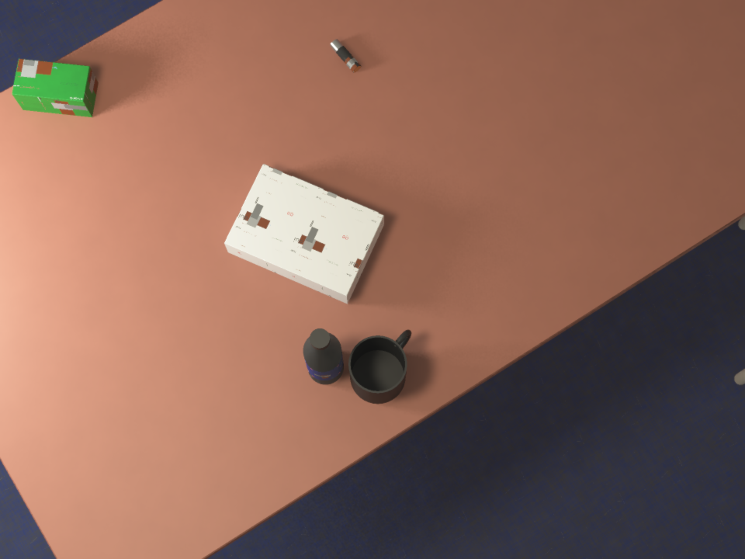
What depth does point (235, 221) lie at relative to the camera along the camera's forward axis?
217.6 centimetres

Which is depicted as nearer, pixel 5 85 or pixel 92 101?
pixel 92 101

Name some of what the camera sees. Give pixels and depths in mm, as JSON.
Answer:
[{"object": "battery", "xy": [345, 55], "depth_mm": 2292}, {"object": "box", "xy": [55, 88], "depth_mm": 2220}]

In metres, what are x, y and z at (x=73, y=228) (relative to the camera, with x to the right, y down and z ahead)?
(-0.508, -0.086, 2.235)

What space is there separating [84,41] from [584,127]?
1.54 m

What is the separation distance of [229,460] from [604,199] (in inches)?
30.27

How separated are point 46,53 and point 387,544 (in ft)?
4.86

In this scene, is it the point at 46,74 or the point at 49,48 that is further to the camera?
the point at 49,48

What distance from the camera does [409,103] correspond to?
90.11 inches

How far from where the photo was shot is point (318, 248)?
85.21 inches

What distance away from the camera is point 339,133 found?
2276 millimetres

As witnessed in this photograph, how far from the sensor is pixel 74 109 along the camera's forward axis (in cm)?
225.4

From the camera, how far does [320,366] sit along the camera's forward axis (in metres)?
2.02

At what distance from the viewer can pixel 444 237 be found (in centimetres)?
222.9

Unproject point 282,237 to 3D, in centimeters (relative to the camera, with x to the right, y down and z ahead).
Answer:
(-14.9, -6.8, 216.9)

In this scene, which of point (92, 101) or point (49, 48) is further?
point (49, 48)

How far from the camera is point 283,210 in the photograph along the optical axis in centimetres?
218.0

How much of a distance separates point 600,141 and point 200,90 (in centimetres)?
69.9
